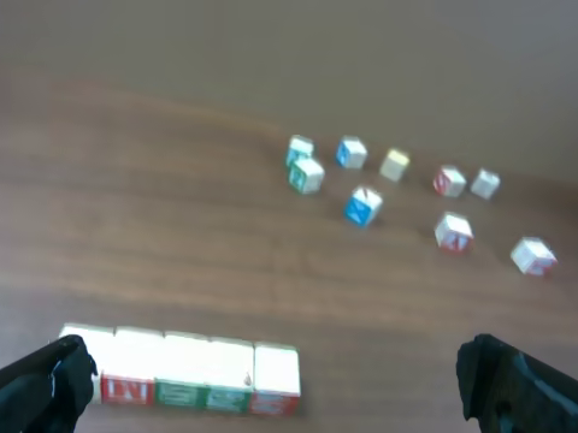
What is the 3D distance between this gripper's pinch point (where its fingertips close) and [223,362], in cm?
16.7

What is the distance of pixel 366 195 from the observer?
461 mm

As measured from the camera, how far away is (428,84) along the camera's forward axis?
60.7 centimetres

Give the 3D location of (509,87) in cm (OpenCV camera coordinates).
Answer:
(35.0, -20.5, 62.1)

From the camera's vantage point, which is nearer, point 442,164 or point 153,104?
point 153,104

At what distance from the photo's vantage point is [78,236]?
0.334 m

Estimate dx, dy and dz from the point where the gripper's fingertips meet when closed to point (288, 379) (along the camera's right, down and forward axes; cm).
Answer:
(0.2, 7.1, 15.5)

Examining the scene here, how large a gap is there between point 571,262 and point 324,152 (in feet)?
1.215

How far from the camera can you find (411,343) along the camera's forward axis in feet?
1.123

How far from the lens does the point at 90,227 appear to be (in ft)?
1.133

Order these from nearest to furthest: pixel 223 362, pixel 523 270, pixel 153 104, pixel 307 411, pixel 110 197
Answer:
1. pixel 223 362
2. pixel 307 411
3. pixel 110 197
4. pixel 523 270
5. pixel 153 104

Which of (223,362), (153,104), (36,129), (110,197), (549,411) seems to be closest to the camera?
(549,411)

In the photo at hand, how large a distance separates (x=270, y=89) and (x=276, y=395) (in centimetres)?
46.0

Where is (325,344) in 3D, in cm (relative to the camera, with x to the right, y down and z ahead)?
(3.0, 10.4, 31.6)

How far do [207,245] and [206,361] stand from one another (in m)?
0.141

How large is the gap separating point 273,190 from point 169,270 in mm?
180

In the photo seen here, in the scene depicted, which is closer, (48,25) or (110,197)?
(110,197)

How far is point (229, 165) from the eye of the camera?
49.0cm

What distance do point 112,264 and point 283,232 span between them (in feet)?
0.560

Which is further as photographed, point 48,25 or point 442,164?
point 442,164

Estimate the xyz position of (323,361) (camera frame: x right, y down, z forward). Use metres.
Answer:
(0.027, 0.113, 0.304)

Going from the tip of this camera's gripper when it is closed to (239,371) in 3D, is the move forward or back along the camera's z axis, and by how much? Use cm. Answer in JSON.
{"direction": "forward", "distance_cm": 15.0}

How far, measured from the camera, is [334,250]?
41.4cm

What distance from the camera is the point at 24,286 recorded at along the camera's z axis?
0.926 feet

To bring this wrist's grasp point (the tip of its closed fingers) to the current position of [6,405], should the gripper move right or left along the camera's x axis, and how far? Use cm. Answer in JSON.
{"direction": "left", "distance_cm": 4.7}

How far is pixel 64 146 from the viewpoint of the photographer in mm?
430
